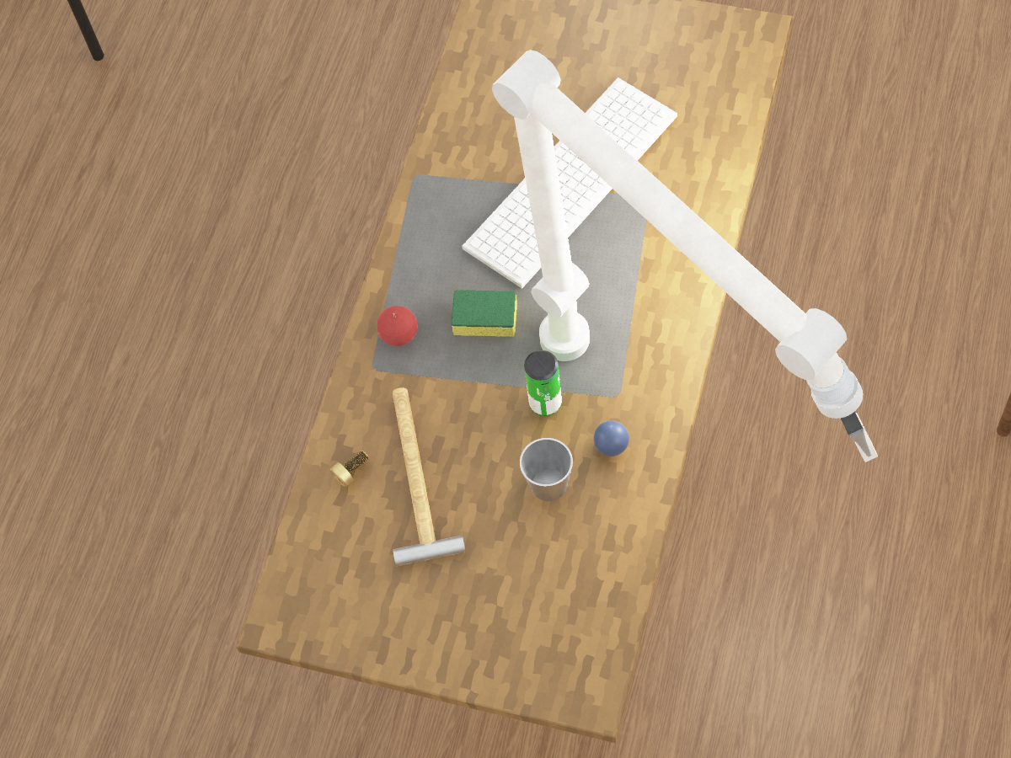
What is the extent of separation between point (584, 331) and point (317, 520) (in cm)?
52.8

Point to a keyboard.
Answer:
(578, 183)

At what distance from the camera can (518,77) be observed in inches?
94.24

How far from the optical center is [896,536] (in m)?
3.738

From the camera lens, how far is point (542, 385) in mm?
2854

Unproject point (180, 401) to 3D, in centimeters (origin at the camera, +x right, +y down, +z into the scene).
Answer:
(-71.0, 4.9, 400.2)

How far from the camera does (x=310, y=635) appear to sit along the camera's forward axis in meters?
2.812

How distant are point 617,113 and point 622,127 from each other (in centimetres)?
3.2

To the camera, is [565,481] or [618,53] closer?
[565,481]

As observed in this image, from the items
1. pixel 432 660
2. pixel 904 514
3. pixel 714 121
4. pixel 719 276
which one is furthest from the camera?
pixel 904 514

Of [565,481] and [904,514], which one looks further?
[904,514]

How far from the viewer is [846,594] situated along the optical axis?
3690 mm

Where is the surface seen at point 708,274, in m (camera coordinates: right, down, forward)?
(0.261, -0.134, 2.352)

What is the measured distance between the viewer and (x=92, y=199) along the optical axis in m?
4.264

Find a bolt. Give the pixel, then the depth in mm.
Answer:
[348,468], 2910 mm

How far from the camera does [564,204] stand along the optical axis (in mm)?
3117

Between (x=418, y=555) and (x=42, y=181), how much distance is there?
1.895 metres

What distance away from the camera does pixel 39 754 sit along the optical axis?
3.657 meters

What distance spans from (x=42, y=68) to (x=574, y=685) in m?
2.427
